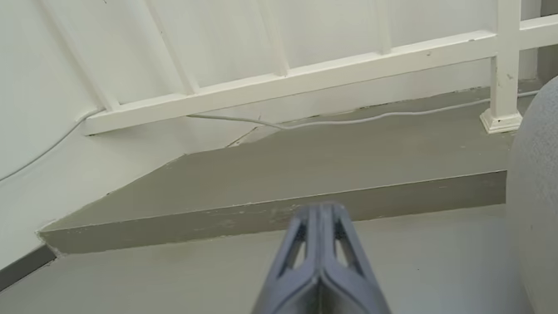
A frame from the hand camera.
Of point (50,110) and point (460,60), which is a longer way from the camera? Answer: Point (50,110)
Of point (203,158) and point (437,41), which is a longer way from the camera? Answer: Point (203,158)
Depth of point (178,4) from the viewer? Answer: 37.3in
Estimate the true distance between point (108,97) and point (50,110). Answer: 4.7in
Guess how far point (109,213) is from the lens. Answer: 35.6in
